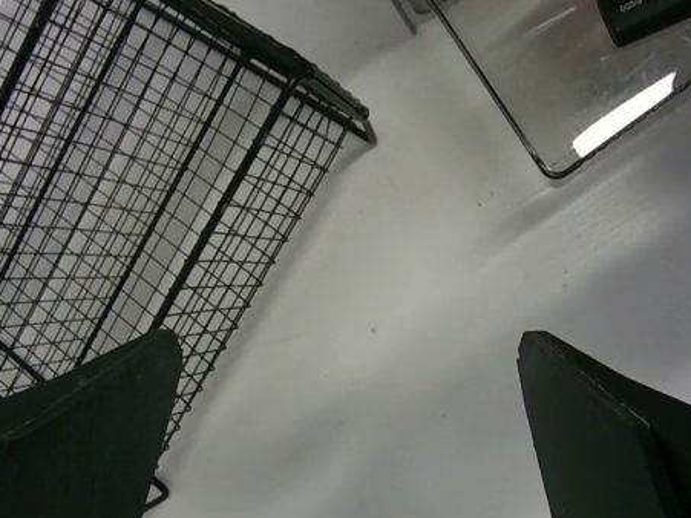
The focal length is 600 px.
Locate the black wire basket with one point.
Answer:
(60, 163)

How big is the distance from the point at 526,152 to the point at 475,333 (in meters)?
0.10

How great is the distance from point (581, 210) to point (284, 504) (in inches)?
8.98

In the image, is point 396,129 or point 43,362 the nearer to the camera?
point 396,129

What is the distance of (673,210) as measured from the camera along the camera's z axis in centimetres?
27.4

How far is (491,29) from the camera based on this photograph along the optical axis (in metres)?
0.30

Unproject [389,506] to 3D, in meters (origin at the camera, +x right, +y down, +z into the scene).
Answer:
(0.024, 0.134, 0.318)

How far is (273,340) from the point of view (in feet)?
1.12

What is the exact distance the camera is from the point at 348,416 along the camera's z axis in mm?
327

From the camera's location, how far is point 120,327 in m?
0.38

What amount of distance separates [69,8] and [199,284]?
200mm

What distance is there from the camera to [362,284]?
0.33m

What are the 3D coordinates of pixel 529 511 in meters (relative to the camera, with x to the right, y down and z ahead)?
(0.093, 0.127, 0.293)

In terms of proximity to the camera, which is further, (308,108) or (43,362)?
(43,362)

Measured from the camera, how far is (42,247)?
39.7cm

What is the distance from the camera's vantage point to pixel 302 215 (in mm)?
338

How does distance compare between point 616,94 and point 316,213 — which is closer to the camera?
point 616,94

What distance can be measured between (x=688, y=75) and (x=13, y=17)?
1.326 feet
